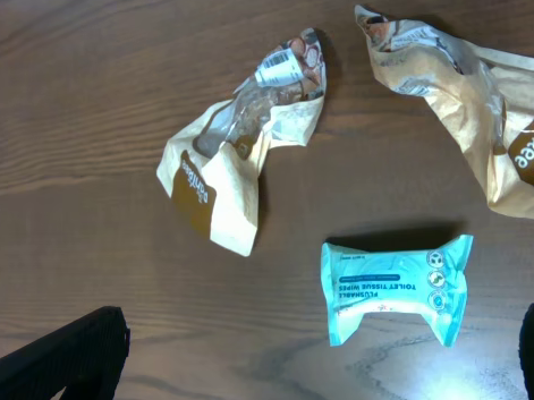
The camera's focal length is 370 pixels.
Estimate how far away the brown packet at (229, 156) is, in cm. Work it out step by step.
Real size ~ 20.1 cm
Opposite edges: (193, 226), (290, 40)
Size in pixels = sqrt((290 - 193)**2 + (226 - 40)**2) = 210 px
Depth = focal length * real size / size in pixels = 370 * 20.1 / 210 = 35.4 cm
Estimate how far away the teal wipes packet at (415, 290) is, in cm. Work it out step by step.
Real size ~ 11.2 cm
Opposite edges: (323, 290), (466, 290)
Size in pixels = 466 - 323 = 143 px
Depth = focal length * real size / size in pixels = 370 * 11.2 / 143 = 29.0 cm
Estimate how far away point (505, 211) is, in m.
0.243
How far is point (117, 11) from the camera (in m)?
0.445
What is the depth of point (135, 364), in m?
0.412
